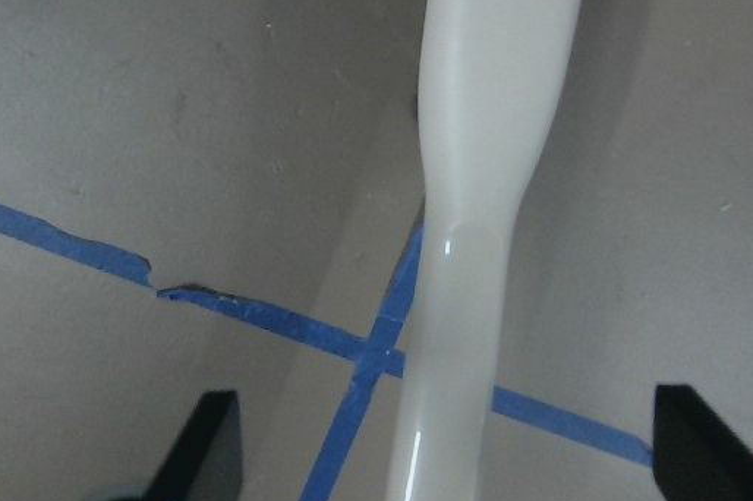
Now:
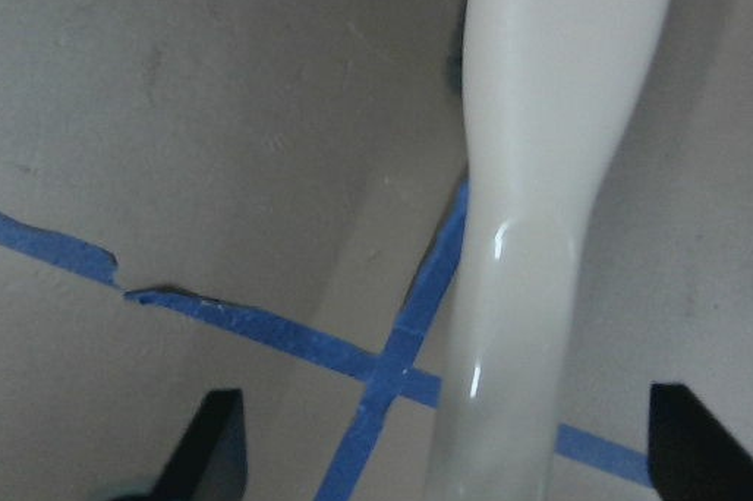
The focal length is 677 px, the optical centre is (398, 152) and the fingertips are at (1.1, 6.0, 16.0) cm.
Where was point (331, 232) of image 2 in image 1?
[325, 238]
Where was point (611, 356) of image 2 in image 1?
[558, 336]
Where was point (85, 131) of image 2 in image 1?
[124, 160]
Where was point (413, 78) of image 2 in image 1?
[387, 112]
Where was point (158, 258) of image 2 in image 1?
[185, 262]
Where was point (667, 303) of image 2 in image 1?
[601, 292]
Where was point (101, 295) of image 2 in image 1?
[138, 293]
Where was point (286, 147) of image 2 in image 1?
[286, 170]
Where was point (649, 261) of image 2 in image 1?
[585, 257]
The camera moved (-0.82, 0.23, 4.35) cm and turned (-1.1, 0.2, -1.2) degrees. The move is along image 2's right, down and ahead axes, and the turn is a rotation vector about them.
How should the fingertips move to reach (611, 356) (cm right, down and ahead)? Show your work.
In image 1: (558, 336)
Lens distortion: small
Corrected for the turn = (558, 336) rotated by (1.1, -0.2, 1.2) degrees = (551, 325)
Parallax in x = 551 - 611 = -60 px
Pixels from centre = 551 - 398 = 153 px
Depth = (focal length * move right - pixels from centre * move ahead) / parallax = (677 * (-0.82) - 153 * 4.35) / (-60) = (-555.14 - 665.55) / (-60) = -1220.69 / (-60) = 20.3 cm
Right of the camera = (x - centre x) * depth / focal length = (611 - 398) * 20.3 / 677 = 6.4 cm
Down from the camera = (y - centre y) * depth / focal length = (356 - 152) * 20.3 / 677 = 6.1 cm
Offset = (right, down, depth) - fingertips = (6.4, 6.1, 20.3) - (1.1, 6.0, 16.0) = (5.3, 0.1, 4.3) cm
Would the fingertips close on that exact spot? no
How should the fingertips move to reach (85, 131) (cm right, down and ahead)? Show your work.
In image 1: (124, 160)
Lens distortion: small
Corrected for the turn = (124, 160) rotated by (1.1, -0.2, 1.2) degrees = (121, 141)
Parallax in x = 121 - 85 = 36 px
Pixels from centre = 121 - 398 = -277 px
Depth = (focal length * move right - pixels from centre * move ahead) / parallax = (677 * (-0.82) - (-277) * 4.35) / 36 = (-555.14 - (-1204.95)) / 36 = 649.81 / 36 = 18.1 cm
Right of the camera = (x - centre x) * depth / focal length = (85 - 398) * 18.1 / 677 = -8.4 cm
Down from the camera = (y - centre y) * depth / focal length = (131 - 152) * 18.1 / 677 = -0.6 cm
Offset = (right, down, depth) - fingertips = (-8.4, -0.6, 18.1) - (1.1, 6.0, 16.0) = (-9.5, -6.6, 2.1) cm
Would the fingertips close on that exact spot? no
